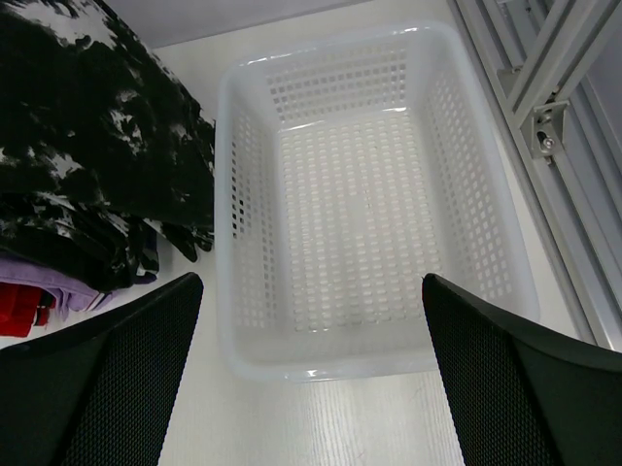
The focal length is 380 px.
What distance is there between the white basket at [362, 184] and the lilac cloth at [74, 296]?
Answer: roughly 349 millimetres
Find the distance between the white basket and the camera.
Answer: roughly 471 millimetres
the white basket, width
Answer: roughly 273 millimetres
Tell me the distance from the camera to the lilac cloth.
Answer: roughly 405 millimetres
